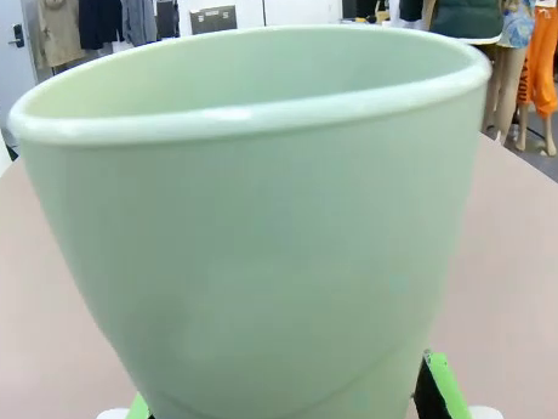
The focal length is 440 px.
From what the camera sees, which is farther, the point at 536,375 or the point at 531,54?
the point at 531,54

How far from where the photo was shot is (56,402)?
0.637 ft

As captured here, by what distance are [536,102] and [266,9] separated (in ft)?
8.267

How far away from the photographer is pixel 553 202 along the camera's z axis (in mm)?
328

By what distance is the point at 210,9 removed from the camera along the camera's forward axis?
3671 millimetres

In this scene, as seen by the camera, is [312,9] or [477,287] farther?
[312,9]

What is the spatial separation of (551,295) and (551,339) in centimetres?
4.0

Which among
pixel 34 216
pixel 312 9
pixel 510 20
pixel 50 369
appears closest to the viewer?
pixel 50 369

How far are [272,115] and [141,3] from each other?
4025 mm

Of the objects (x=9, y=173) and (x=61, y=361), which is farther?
(x=9, y=173)

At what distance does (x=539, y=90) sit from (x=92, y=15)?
3559 millimetres

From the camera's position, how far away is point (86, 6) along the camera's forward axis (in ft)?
10.979

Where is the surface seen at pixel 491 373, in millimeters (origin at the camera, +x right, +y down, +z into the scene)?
(106, 81, 191)

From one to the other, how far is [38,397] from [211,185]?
22.1cm

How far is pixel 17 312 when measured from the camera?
10.19 inches

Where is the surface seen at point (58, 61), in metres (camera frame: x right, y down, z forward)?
(-1.978, -1.344, 3.456)

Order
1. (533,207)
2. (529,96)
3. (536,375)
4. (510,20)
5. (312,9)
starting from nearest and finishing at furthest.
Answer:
(536,375), (533,207), (510,20), (529,96), (312,9)

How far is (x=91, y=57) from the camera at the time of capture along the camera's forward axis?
11.932 ft

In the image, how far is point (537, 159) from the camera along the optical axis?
243.2 centimetres

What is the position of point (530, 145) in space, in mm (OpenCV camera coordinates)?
(1698, -455, 2616)

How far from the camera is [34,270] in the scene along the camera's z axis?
0.303m

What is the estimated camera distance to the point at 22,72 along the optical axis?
3310 millimetres

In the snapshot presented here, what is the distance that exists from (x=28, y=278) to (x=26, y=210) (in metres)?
0.133
